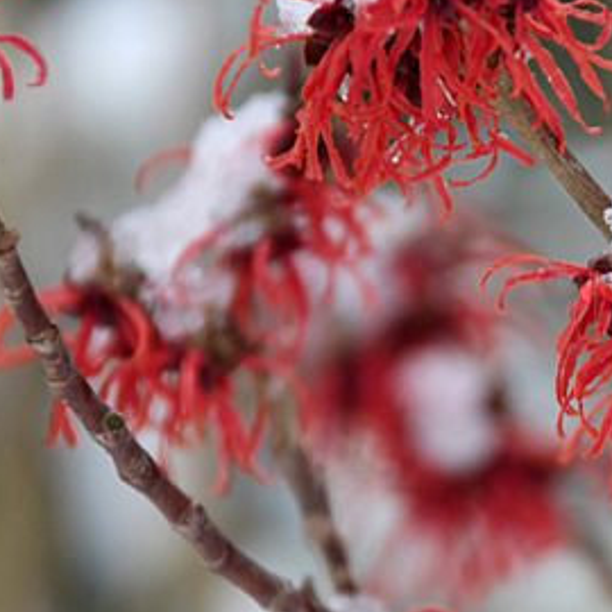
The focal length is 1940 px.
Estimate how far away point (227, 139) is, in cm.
19.2
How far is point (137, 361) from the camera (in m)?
0.18
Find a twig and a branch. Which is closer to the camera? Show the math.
Twig: at (309, 490), depth ≈ 18.7 cm
Branch: at (558, 162), depth ≈ 14.9 cm
Depths: 14.9 < 18.7
Closer: branch
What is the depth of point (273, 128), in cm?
19.0
